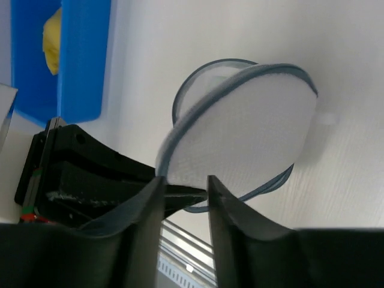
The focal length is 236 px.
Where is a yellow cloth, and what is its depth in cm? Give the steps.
Pixel: (51, 36)
Edge pixels: (49, 70), (52, 15)
Size in the image = sqrt((52 - 49)^2 + (70 - 15)^2) = 55 px
True size ≈ 15.6 cm
Depth = focal length * true size / size in the image = 236 * 15.6 / 55 = 66.9 cm
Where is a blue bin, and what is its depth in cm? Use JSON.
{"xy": [73, 60], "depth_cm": 53.3}
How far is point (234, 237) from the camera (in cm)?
6.0
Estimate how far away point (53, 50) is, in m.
0.697
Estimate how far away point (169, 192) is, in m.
0.183
